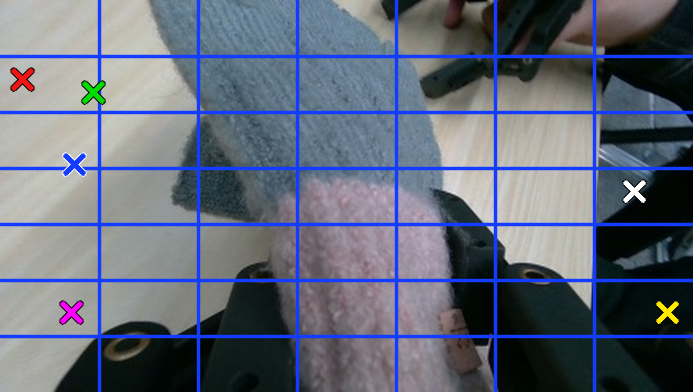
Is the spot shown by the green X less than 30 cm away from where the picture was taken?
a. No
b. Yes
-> b
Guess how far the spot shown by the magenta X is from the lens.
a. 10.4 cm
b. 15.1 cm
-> b
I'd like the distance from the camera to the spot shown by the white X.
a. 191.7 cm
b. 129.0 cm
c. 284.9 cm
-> b
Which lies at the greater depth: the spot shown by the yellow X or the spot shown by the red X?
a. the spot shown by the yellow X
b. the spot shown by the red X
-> a
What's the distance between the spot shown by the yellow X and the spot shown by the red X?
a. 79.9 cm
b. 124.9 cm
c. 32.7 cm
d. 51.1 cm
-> d
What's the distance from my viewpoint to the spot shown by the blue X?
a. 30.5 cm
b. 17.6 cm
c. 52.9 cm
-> b
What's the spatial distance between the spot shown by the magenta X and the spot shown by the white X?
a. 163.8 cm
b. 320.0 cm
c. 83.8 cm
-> a
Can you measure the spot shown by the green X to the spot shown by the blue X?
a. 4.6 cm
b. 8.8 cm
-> a
